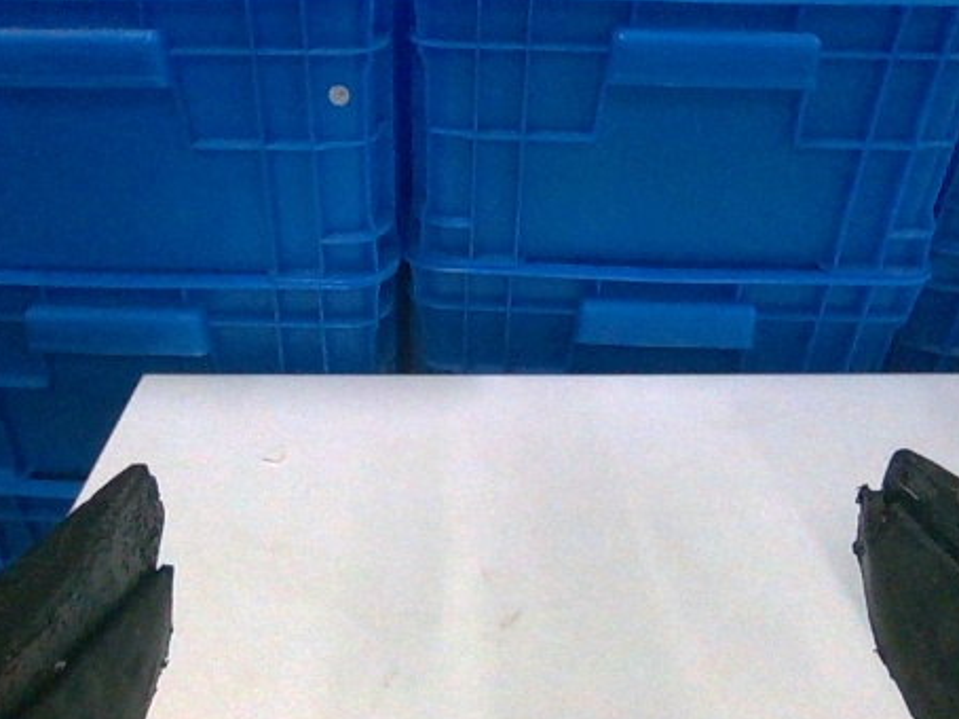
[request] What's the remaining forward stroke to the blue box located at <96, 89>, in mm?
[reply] 348 millimetres
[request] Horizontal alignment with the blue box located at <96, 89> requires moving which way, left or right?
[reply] left
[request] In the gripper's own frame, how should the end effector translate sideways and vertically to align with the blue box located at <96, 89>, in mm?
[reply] left by 178 millimetres and down by 54 millimetres
